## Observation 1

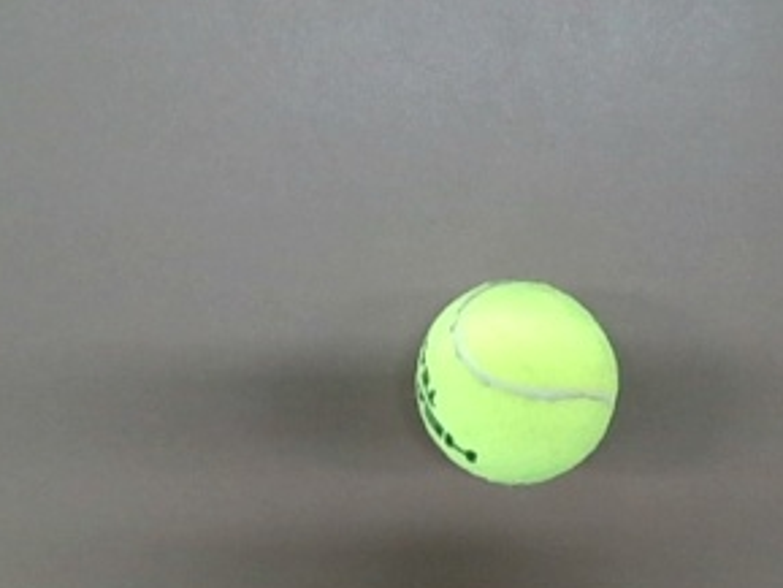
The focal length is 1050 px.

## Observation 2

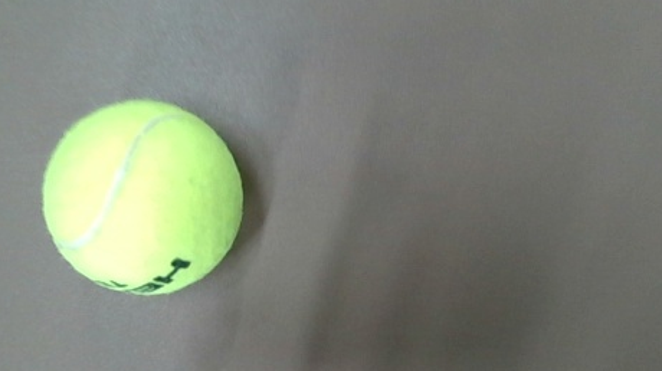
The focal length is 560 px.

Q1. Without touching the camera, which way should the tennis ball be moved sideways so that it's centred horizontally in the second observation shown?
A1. right

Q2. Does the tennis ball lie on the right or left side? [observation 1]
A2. right

